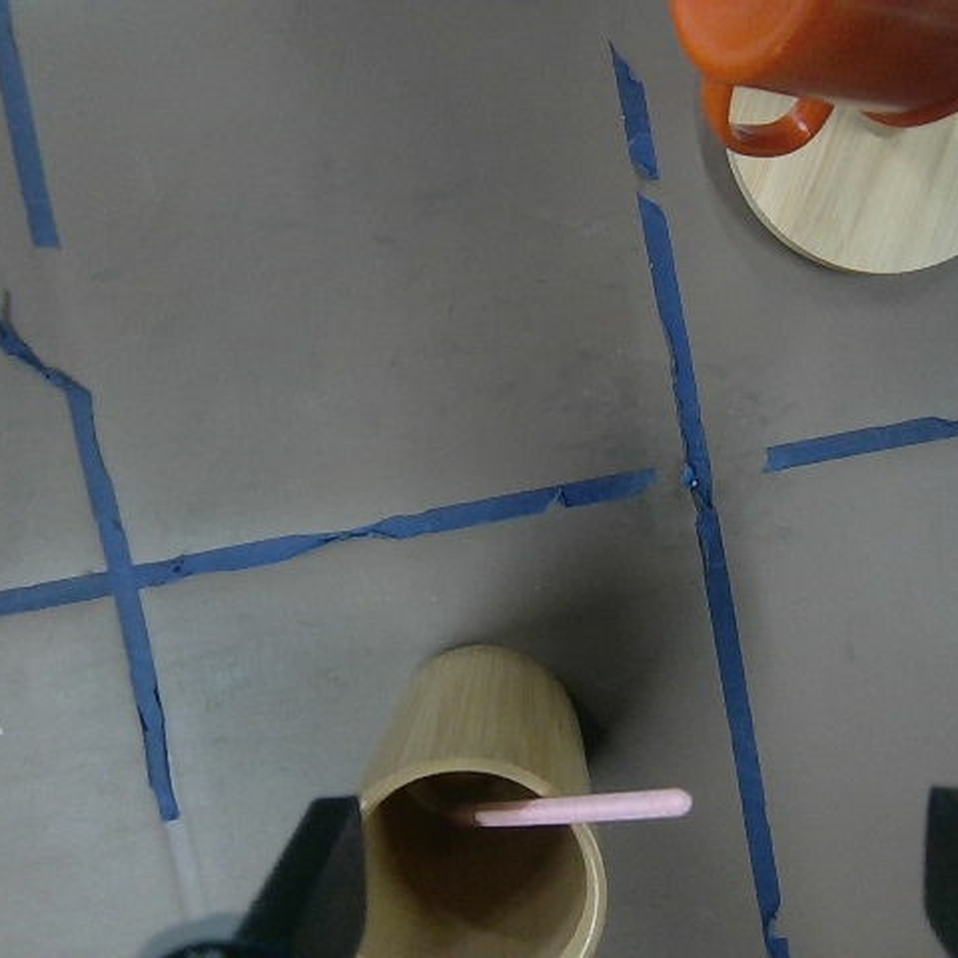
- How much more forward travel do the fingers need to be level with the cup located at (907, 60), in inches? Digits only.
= 3.3
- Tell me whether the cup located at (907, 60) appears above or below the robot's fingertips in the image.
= above
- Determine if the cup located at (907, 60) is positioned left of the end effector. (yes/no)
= no
